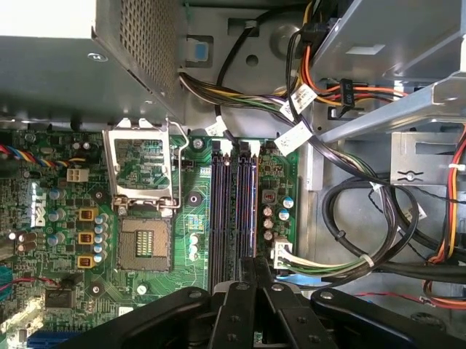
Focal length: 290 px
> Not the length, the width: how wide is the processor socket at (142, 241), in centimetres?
4.1 cm
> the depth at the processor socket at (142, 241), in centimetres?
22.7 cm
